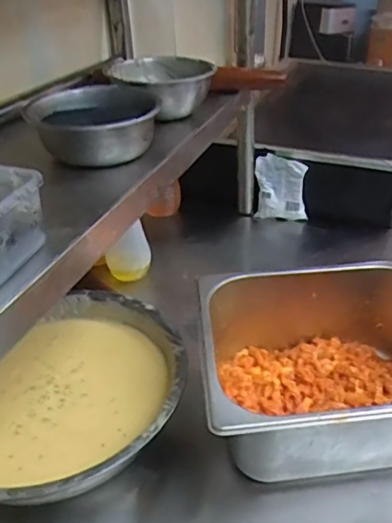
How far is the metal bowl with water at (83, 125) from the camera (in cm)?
67.0
